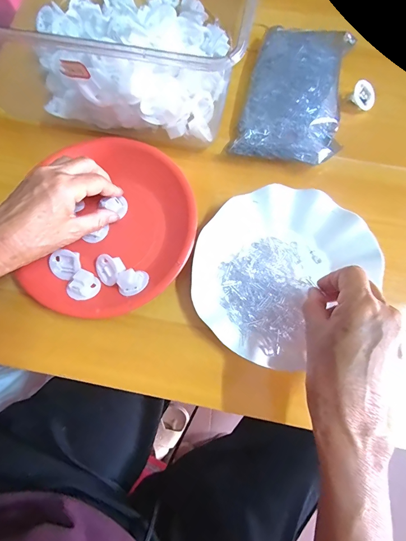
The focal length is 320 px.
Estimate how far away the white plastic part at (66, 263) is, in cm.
33.4
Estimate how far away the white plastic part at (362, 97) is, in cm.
38.5
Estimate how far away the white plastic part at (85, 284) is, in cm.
32.9
